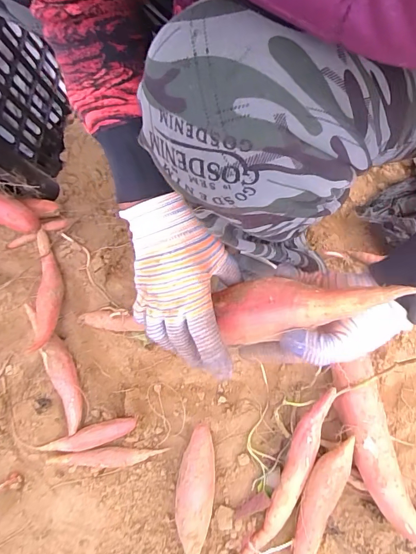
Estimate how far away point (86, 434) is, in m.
0.488
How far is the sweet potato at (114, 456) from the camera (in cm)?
49.4
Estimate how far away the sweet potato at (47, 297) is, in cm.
55.1
